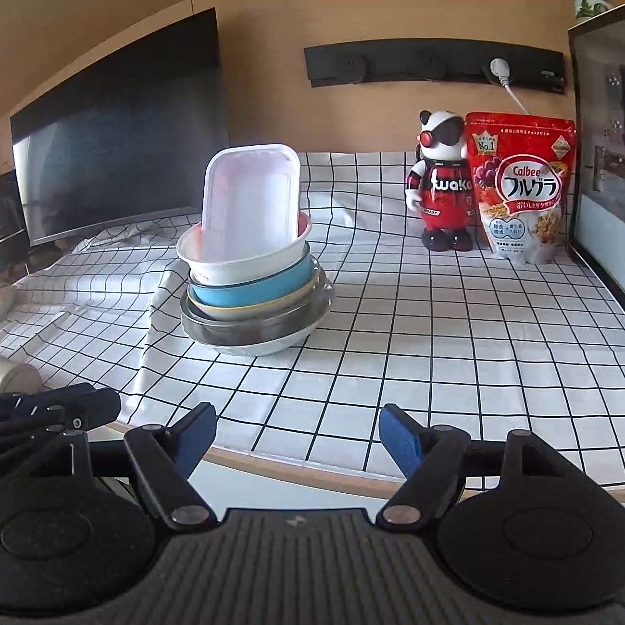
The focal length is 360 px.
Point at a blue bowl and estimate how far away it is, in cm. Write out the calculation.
Location: (266, 289)
Endpoints: (197, 299), (313, 264)
Span in pixels = sqrt((313 - 197)^2 + (299 - 264)^2) = 121 px
Physical span ≈ 12.6 cm
Distance from the camera = focal length * physical span / span in pixels = 360 * 12.6 / 121 = 37.5 cm
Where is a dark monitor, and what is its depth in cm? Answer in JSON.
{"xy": [118, 144], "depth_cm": 63.5}
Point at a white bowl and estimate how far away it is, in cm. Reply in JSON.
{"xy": [242, 269], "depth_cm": 33.7}
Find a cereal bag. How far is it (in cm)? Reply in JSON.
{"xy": [519, 157], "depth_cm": 45.6}
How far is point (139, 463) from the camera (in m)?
0.07
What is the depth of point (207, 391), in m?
0.35
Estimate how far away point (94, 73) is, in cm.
56.8
